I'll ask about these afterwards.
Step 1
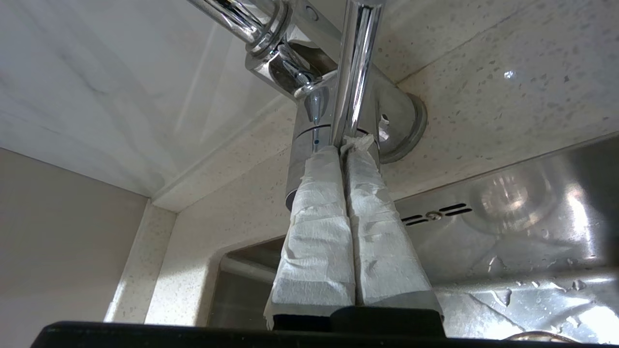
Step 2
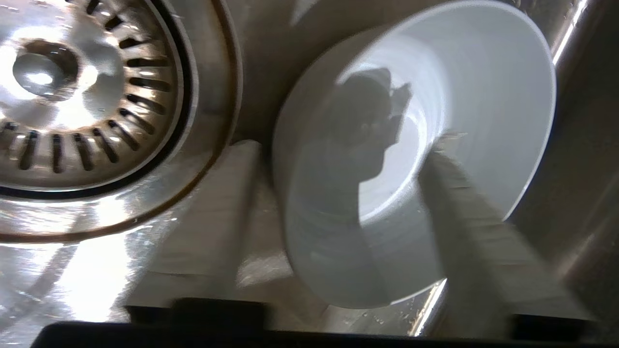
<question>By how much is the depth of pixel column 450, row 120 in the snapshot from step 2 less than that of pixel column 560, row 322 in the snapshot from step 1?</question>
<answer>8.3 cm</answer>
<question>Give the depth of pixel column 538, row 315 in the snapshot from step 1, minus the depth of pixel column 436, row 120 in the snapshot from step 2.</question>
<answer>9.6 cm</answer>
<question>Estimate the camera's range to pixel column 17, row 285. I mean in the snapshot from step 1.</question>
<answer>about 36.4 cm</answer>
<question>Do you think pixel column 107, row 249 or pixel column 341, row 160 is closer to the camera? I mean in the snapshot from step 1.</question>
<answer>pixel column 341, row 160</answer>
